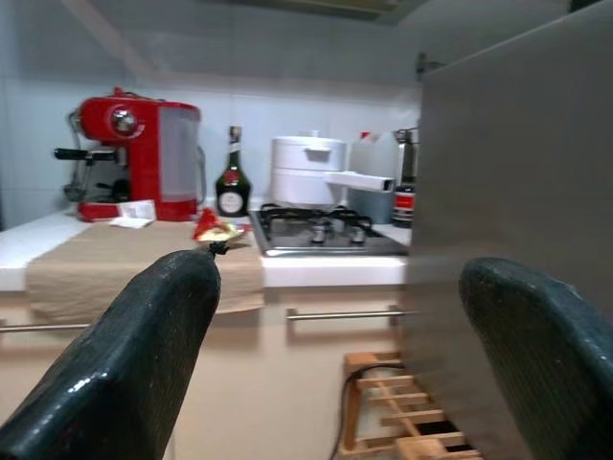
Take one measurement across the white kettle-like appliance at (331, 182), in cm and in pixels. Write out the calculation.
True size ≈ 16.0 cm
Endpoints: (331, 206), (333, 139)
Size in the image = sqrt((333 - 331)^2 + (206 - 139)^2) = 67 px
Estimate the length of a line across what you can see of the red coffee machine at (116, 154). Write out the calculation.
True size ≈ 33.2 cm
Endpoints: (55, 154), (198, 154)
Size in the image = 198 - 55 = 143 px
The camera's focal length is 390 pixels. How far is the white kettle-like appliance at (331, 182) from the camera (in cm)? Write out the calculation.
Depth = focal length * true size / size in the image = 390 * 16.0 / 67 = 93.1 cm
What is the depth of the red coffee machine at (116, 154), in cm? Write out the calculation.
Depth = focal length * true size / size in the image = 390 * 33.2 / 143 = 90.5 cm
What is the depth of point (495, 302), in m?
0.086
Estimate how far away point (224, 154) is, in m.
1.119
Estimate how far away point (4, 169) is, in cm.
100.5
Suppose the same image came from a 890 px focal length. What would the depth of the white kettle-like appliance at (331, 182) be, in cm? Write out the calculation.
Depth = focal length * true size / size in the image = 890 * 16.0 / 67 = 212.5 cm
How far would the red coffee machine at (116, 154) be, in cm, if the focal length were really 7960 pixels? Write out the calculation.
Depth = focal length * true size / size in the image = 7960 * 33.2 / 143 = 1848.1 cm
